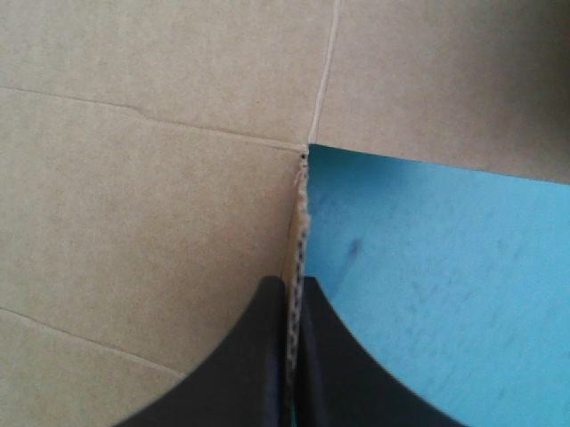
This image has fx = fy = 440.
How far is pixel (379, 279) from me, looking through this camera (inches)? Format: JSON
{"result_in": 9.7}

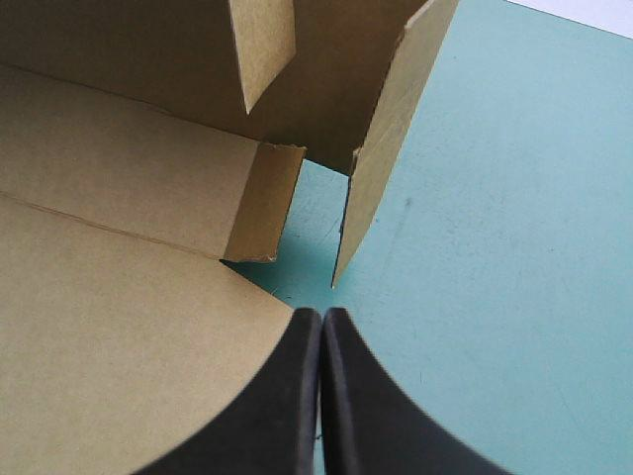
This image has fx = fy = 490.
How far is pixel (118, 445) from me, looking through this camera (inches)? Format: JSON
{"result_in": 12.1}

